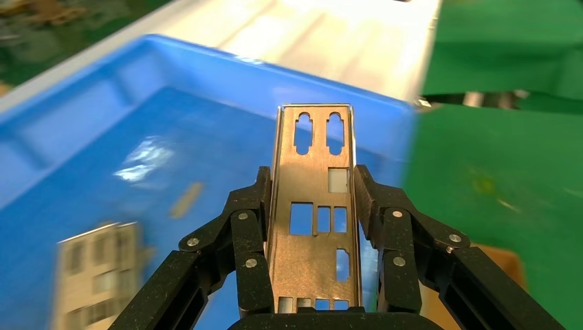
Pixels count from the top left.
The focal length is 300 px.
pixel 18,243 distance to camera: 27.2 cm.
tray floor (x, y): 103,161
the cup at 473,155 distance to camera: No cup visible.
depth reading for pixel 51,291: 24.7 cm.
